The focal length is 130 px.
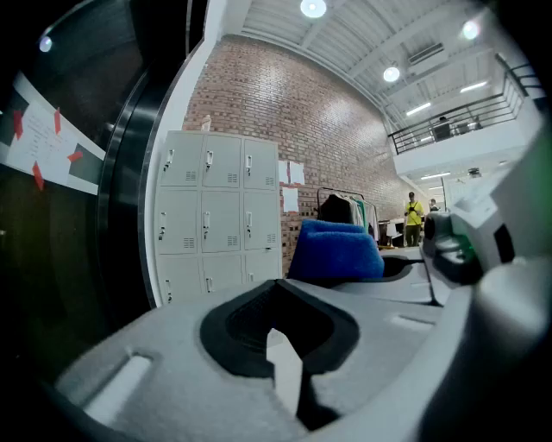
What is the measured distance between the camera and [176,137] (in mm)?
741

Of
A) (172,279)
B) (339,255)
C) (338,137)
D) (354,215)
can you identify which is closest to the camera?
(339,255)

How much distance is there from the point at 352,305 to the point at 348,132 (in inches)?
122.39

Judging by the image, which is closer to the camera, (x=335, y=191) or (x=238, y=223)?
(x=238, y=223)

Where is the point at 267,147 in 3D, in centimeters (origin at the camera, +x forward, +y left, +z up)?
(102.0, 7.4, 61.4)

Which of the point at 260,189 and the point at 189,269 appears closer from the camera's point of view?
the point at 189,269

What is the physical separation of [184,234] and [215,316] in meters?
0.900

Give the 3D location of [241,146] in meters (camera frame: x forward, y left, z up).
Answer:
(0.934, 0.281, 0.581)

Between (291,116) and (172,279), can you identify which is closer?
(172,279)

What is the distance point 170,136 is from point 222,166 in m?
0.498

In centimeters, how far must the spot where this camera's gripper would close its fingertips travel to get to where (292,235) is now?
141.1

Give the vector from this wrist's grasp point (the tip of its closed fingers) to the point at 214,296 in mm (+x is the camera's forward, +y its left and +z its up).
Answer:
(-35, 50, 2)

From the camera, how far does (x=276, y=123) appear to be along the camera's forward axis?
5.066 ft

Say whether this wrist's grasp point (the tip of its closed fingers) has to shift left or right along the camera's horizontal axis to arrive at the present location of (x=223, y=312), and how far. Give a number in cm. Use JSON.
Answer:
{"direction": "left", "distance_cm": 3.7}

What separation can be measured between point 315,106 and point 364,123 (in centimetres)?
174.4

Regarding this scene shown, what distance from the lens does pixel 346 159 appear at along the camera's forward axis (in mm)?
2013

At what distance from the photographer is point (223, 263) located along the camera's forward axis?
83.2cm

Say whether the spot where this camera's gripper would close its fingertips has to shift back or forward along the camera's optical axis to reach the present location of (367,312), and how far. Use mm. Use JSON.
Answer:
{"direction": "back", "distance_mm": 56}

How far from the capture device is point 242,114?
137.6cm

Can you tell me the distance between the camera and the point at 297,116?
5.591 ft

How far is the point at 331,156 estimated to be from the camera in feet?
6.131

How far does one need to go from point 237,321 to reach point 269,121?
78.84 inches

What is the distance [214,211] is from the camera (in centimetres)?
83.3

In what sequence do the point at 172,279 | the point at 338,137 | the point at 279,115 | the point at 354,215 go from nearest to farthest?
the point at 172,279
the point at 354,215
the point at 279,115
the point at 338,137

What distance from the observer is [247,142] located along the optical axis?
3.132 feet

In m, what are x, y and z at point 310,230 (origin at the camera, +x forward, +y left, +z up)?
(0.108, -0.029, -0.010)

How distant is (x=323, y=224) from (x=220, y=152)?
102.5 centimetres
